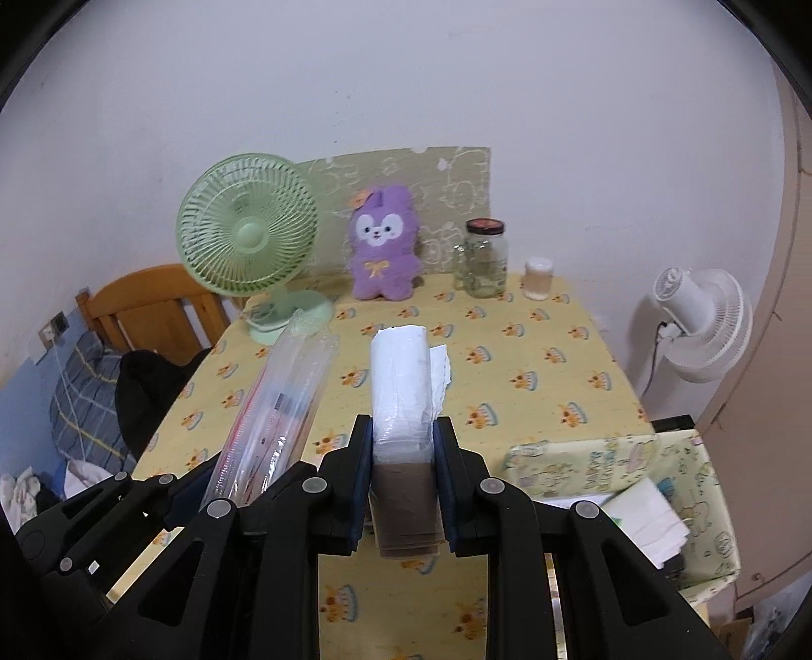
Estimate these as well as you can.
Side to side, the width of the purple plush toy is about 0.128 m.
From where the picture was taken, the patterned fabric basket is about 0.202 m away.
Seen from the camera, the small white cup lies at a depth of 0.528 m.
